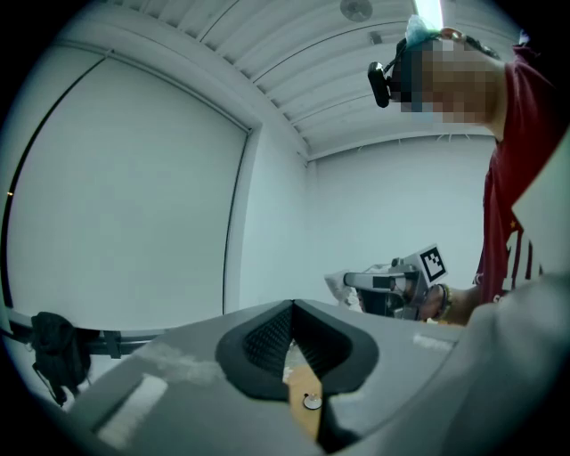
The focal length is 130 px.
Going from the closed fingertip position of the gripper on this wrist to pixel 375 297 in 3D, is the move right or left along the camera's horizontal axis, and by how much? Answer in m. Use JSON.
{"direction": "right", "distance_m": 0.160}

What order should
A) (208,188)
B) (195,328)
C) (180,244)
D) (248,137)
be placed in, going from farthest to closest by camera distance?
(248,137) > (208,188) > (180,244) > (195,328)

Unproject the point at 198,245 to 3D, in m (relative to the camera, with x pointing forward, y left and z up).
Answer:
(0.894, 0.663, -0.121)

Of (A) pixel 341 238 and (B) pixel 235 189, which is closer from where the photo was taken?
(B) pixel 235 189

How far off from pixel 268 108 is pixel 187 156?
1042 millimetres

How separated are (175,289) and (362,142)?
247.8 centimetres

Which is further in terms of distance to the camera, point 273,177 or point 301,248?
point 301,248

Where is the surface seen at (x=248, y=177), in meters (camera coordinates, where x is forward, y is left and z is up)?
(1.133, 0.340, 0.462)

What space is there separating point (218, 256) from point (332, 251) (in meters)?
1.299

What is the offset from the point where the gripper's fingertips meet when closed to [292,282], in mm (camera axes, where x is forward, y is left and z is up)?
(1384, -57, -569)

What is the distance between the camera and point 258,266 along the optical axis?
43.84 inches

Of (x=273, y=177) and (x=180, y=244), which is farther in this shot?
(x=273, y=177)

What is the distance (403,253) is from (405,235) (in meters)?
0.197

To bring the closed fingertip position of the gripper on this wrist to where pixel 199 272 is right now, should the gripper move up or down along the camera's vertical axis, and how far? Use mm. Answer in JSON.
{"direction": "down", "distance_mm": 277}

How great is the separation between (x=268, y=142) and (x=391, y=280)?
156.9 cm

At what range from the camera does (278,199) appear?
1390 millimetres

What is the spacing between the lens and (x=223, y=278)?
1.040m

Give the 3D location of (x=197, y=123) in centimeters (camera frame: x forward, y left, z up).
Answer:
(85.8, 78.1, 92.5)

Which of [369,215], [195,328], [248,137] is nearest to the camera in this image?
[195,328]

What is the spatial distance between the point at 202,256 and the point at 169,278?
287mm

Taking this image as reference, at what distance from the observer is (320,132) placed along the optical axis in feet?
5.282

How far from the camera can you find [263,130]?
1.245m

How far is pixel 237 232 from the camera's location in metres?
1.063

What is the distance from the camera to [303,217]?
1788 mm

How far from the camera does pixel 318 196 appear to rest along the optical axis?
1.887 meters

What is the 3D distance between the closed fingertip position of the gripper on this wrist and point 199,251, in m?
1.038

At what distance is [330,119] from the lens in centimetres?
139.5
